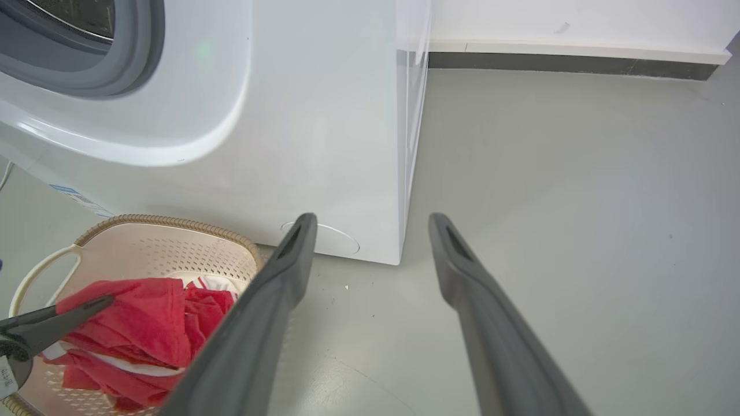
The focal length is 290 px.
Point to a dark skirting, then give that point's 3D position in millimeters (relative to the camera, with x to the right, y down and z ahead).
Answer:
[578,62], at (519, -346, 683)

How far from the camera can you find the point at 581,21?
0.616 meters

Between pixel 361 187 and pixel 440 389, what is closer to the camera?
pixel 361 187

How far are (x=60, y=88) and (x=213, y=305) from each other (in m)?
0.306

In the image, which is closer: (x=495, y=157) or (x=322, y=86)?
(x=322, y=86)

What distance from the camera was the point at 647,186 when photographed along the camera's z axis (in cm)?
50.2

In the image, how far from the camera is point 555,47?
0.661m

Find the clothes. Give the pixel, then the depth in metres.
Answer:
[145, 318], 0.307 metres

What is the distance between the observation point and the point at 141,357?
306 mm

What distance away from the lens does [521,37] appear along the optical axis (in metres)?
0.674

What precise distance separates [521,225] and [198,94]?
0.499 metres

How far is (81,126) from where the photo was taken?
325 mm

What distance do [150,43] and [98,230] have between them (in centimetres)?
32.5

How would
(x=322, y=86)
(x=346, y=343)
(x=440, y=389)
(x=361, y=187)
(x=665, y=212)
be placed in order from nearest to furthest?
(x=322, y=86) → (x=361, y=187) → (x=440, y=389) → (x=346, y=343) → (x=665, y=212)

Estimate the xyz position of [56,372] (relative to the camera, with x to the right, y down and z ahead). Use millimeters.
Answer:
(-396, 217, 337)

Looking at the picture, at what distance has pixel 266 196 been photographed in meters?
0.331

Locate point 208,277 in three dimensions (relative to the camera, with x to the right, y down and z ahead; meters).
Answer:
(-0.271, 0.127, 0.484)

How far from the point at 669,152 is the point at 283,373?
0.810 m

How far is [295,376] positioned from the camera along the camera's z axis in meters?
0.401
